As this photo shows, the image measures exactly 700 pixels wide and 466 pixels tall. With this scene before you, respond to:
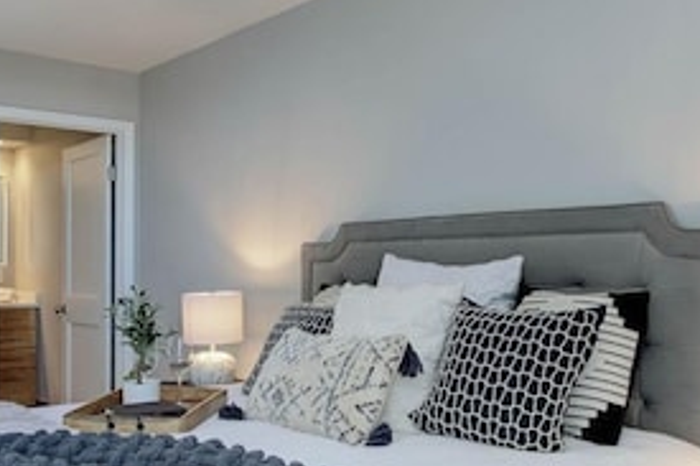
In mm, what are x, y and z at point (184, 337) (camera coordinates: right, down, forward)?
(-766, 490, 3701)

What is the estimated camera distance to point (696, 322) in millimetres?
2229

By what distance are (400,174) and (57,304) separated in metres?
3.25

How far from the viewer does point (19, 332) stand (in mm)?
5758

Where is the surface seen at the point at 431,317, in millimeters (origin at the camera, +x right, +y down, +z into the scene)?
(248, 261, 2454)

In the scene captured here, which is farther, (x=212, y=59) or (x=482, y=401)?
(x=212, y=59)

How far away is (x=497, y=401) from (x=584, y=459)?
0.26 m

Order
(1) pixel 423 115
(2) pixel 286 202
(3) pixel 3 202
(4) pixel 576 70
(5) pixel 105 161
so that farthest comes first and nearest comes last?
(3) pixel 3 202, (5) pixel 105 161, (2) pixel 286 202, (1) pixel 423 115, (4) pixel 576 70

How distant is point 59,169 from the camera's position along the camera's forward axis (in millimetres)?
5552

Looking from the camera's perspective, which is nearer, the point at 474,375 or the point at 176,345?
the point at 474,375

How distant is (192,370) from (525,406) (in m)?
1.87

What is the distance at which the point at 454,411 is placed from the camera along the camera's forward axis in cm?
215

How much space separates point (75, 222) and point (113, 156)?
0.64 m

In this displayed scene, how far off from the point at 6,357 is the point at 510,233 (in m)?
4.27

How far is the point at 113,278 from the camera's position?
489cm

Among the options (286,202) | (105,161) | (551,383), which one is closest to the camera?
(551,383)

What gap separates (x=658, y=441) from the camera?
2.15 metres

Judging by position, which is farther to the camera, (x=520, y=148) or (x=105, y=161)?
(x=105, y=161)

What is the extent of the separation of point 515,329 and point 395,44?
155 centimetres

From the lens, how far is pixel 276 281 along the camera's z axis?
3873mm

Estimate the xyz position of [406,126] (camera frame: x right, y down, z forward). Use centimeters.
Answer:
(22, -41, 326)

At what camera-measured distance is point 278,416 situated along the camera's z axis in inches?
92.1

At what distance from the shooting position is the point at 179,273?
454cm
